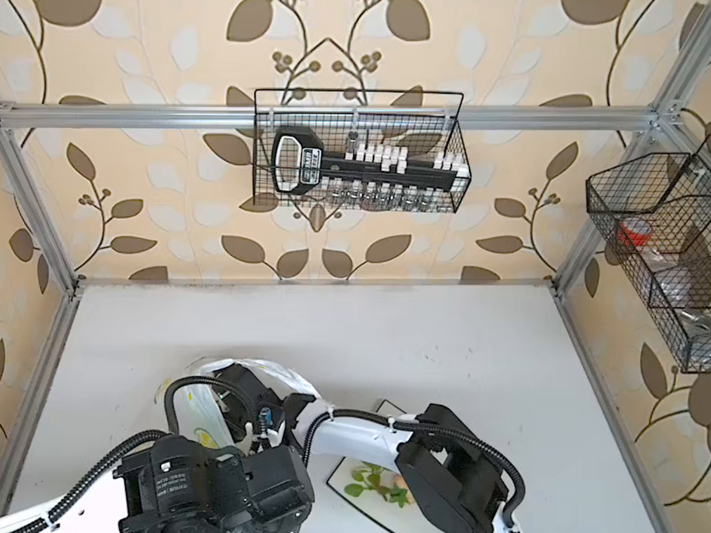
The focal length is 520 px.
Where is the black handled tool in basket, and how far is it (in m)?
(300, 163), 0.859 m
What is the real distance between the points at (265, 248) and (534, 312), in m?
0.635
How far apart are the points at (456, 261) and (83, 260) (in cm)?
88.7
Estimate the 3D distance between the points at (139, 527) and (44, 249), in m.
0.947
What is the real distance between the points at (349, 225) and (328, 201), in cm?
25.0
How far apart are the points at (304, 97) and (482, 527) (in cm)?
75.5
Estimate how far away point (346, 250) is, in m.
1.201
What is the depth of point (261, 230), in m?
1.153
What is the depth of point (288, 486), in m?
0.457
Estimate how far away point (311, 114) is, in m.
0.918
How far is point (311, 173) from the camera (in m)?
0.877
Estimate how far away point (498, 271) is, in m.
1.247
